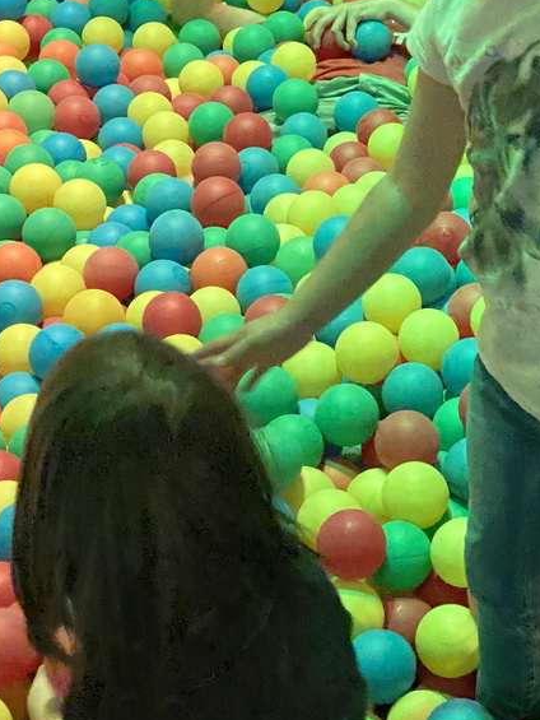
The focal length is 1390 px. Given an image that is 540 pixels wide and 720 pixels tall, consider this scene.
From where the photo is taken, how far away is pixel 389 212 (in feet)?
3.72

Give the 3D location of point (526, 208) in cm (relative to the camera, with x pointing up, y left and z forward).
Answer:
(11, -18, 98)

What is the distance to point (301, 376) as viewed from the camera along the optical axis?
177cm

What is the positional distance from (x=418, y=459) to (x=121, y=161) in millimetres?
840

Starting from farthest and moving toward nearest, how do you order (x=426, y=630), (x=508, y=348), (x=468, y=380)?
1. (x=468, y=380)
2. (x=426, y=630)
3. (x=508, y=348)

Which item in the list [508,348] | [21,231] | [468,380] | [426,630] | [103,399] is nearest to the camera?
[103,399]

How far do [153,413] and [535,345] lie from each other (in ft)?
1.02

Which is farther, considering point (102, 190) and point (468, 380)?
point (102, 190)

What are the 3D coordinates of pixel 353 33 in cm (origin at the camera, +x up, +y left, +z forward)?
(59, -15, 246)

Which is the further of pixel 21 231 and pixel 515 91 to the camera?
pixel 21 231

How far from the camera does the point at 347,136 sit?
2280mm

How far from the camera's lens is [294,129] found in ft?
7.47

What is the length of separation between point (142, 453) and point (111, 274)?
112 centimetres

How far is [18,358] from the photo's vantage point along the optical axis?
182 cm

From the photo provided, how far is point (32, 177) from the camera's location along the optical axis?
6.84 ft

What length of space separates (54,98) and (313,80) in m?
0.46

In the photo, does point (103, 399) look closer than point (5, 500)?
Yes

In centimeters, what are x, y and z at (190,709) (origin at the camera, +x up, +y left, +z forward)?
(-22, 5, 89)

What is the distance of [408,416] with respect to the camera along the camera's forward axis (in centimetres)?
165

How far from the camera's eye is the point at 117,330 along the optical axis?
0.94 m

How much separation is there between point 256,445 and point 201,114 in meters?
1.44

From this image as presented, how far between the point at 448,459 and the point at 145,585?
0.81 meters

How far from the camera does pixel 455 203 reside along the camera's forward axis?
206cm
